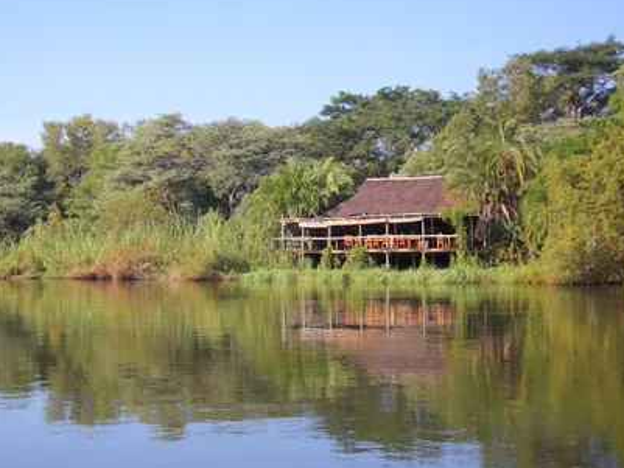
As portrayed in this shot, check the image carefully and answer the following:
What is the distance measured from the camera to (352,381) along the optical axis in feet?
43.0

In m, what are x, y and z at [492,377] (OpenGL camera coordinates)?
(2.45, -1.94, -13.37)

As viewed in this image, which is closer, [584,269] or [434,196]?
[584,269]

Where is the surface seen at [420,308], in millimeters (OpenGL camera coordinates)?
(2787, -1916, -25157)

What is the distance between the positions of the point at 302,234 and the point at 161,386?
30.8 m

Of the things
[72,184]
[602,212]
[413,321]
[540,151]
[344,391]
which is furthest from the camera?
[72,184]

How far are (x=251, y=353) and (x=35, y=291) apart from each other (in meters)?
21.7

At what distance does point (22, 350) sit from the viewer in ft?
55.7

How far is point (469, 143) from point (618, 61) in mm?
17348

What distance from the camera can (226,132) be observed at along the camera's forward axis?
54.2 m

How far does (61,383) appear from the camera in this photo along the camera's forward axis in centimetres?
1325

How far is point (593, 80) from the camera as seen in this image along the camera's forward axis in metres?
52.3

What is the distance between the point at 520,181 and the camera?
3839 centimetres

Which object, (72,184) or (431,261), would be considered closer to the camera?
(431,261)

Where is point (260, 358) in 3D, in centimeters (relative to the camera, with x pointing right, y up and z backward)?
(-82, -199, -1551)

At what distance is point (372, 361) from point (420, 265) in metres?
24.5

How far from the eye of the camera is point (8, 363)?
15.4 m

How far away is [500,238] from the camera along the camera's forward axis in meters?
39.6

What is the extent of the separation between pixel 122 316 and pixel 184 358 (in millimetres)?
8580

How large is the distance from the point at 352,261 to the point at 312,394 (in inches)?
1095

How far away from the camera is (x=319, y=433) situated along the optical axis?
33.1 ft

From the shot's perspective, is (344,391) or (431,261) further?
(431,261)

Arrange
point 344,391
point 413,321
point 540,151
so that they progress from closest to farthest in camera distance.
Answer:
point 344,391 < point 413,321 < point 540,151
